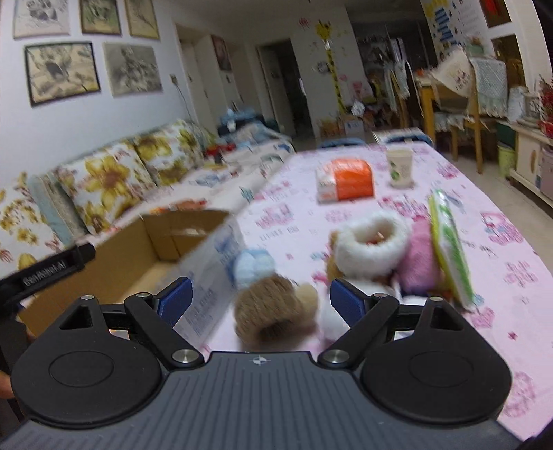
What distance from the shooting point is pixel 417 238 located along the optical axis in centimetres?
19.1

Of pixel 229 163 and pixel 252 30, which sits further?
pixel 252 30

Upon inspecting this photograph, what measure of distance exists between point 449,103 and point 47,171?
8.078 ft

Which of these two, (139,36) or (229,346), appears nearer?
(229,346)

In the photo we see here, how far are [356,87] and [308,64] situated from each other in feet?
2.553

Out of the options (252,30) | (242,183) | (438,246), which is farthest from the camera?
(252,30)

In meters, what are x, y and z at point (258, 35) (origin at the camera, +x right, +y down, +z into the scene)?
(-0.061, -2.772, 3.145)

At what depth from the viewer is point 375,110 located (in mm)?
3202

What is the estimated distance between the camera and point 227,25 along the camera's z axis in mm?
2715

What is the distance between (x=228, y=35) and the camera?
2719mm

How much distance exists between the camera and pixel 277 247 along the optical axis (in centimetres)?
38.2

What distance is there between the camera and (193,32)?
2.070 metres

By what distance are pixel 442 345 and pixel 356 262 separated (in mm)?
146

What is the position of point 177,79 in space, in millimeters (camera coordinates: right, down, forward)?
(-687, -1140, 1785)

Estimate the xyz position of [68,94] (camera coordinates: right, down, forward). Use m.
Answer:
(-0.994, -0.642, 0.916)

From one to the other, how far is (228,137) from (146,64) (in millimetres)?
845

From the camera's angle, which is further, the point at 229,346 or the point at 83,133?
the point at 83,133

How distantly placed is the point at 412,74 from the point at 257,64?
263.1cm

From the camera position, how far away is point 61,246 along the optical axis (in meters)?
0.697

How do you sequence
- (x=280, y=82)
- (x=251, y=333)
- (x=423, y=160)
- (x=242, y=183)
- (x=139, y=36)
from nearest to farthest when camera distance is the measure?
(x=251, y=333)
(x=423, y=160)
(x=242, y=183)
(x=139, y=36)
(x=280, y=82)

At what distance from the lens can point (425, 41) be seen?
2.854 meters

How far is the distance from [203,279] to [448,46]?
9.809 ft

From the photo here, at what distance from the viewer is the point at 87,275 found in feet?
0.968
